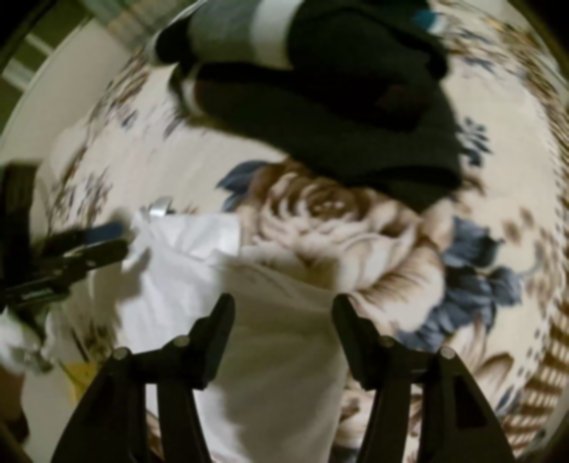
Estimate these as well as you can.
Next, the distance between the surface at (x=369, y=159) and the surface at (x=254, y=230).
11.5 cm
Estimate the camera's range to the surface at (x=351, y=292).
16.0 cm
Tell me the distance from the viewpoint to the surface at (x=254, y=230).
19.6 cm
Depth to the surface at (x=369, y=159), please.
13.9 cm
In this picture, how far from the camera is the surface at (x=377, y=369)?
6.4 cm
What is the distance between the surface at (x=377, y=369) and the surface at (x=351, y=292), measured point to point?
9.8 cm
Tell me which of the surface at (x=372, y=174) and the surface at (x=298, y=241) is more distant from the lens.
the surface at (x=298, y=241)
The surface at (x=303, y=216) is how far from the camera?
18.4 cm
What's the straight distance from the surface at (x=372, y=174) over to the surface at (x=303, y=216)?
6.7 cm
